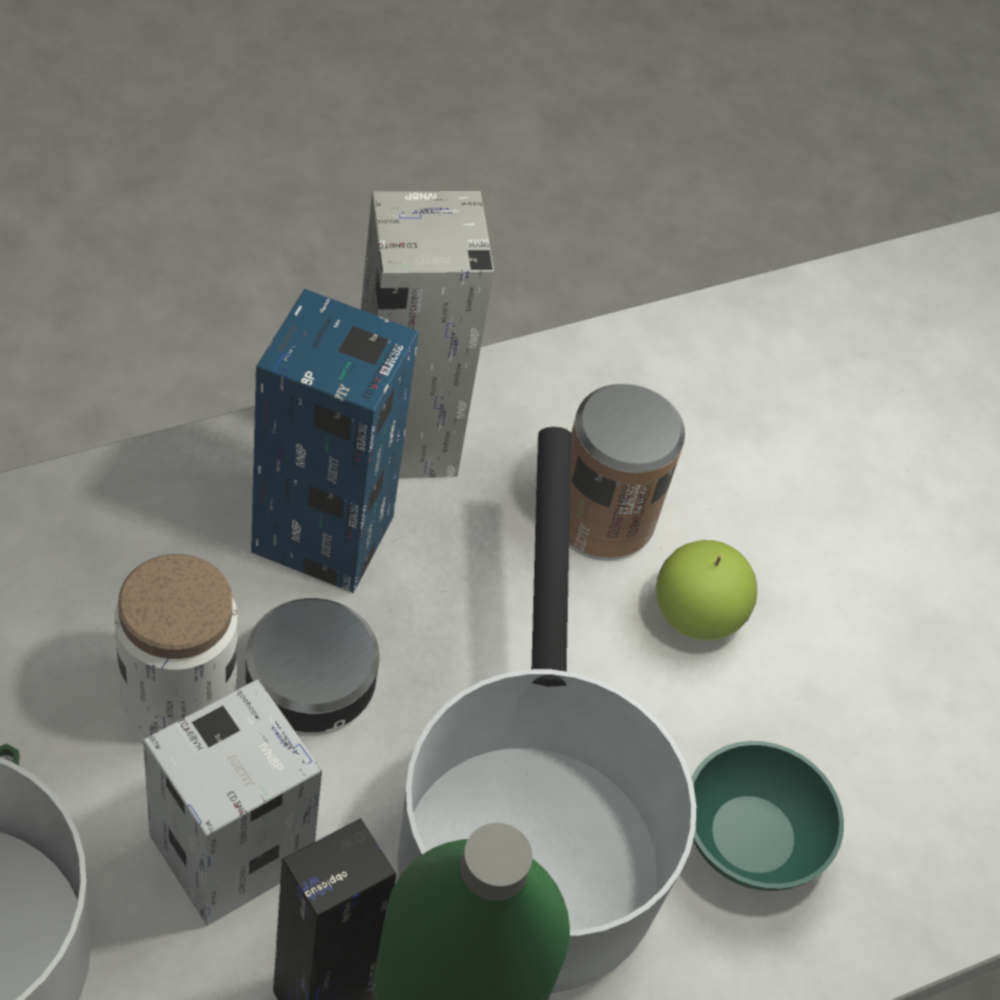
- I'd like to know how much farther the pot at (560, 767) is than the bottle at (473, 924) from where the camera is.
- approximately 14.1 inches
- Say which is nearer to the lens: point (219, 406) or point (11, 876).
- point (11, 876)
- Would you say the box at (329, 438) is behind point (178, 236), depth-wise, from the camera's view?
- no
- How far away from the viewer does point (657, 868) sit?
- approximately 45.3 inches
